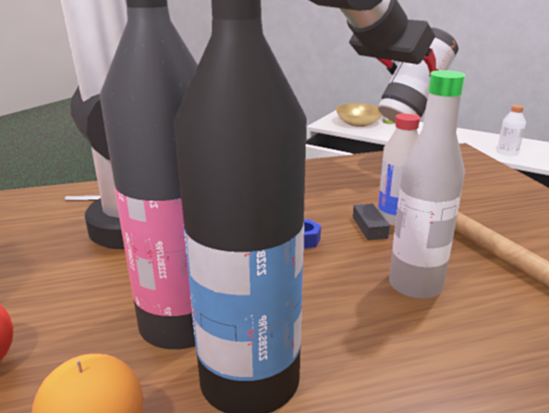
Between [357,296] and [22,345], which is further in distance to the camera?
[357,296]

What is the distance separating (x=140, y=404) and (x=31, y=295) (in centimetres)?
24.8

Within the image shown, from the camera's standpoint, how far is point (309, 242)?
0.617 metres

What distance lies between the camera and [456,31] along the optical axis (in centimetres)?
253.9

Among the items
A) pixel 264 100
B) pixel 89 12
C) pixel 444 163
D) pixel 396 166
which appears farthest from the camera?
pixel 396 166

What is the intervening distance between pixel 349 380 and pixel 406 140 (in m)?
0.324

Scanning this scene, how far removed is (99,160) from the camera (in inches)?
23.34

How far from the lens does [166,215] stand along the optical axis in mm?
398

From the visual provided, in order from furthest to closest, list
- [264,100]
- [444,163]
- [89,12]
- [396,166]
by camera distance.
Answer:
[396,166], [89,12], [444,163], [264,100]

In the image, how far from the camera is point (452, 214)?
490mm

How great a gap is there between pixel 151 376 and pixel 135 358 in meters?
0.029

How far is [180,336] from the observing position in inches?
17.94

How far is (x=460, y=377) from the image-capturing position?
43.1 centimetres

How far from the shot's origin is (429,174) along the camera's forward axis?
469 millimetres

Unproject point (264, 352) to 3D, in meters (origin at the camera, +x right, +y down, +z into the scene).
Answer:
(-0.007, 0.108, 0.366)

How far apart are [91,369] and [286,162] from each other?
201 mm

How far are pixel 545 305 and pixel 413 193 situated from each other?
192mm

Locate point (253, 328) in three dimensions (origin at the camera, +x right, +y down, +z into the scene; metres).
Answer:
(-0.015, 0.087, 0.354)

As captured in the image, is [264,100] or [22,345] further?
[22,345]

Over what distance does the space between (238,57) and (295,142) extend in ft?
0.200

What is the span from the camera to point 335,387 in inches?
16.58

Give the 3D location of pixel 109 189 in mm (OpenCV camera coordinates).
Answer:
(-203, -21, 607)
